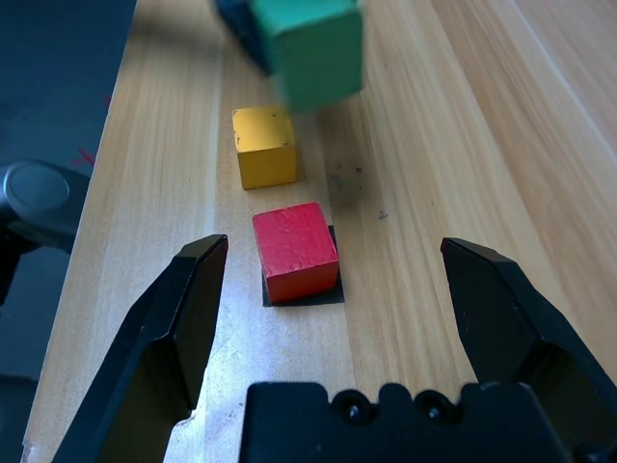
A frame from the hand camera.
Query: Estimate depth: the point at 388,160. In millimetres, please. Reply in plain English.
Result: Around 282 millimeters.
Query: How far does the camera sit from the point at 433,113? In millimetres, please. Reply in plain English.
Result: I'd say 309 millimeters.
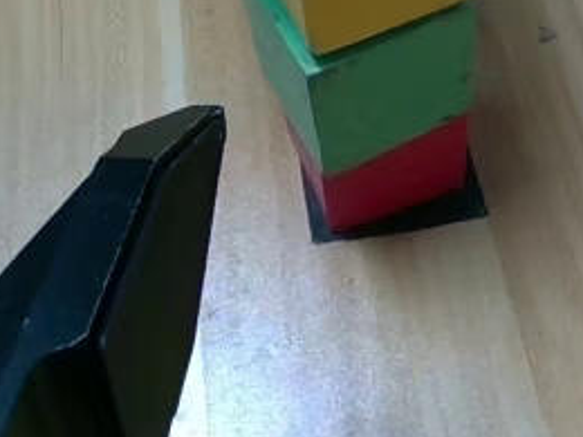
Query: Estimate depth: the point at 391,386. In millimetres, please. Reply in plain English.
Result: Around 216 millimeters.
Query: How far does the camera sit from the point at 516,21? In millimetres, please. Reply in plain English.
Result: I'd say 268 millimeters.
